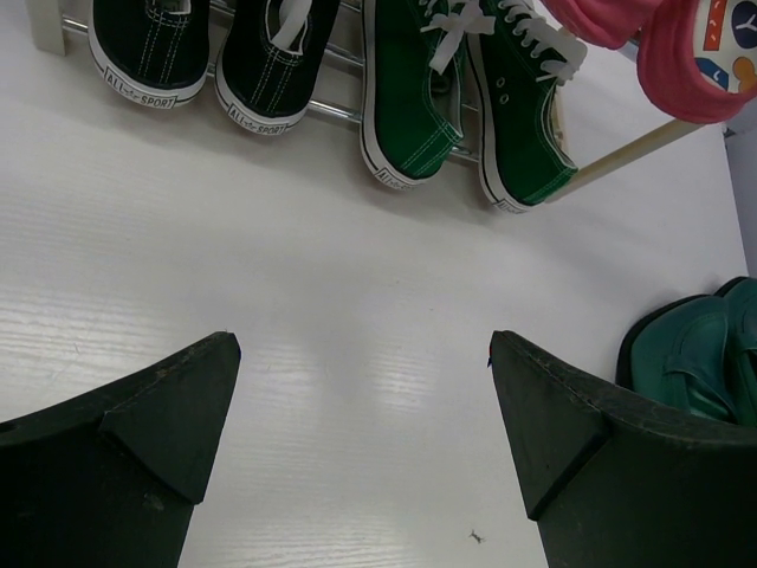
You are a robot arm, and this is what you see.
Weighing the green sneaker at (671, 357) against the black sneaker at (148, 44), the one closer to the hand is the black sneaker.
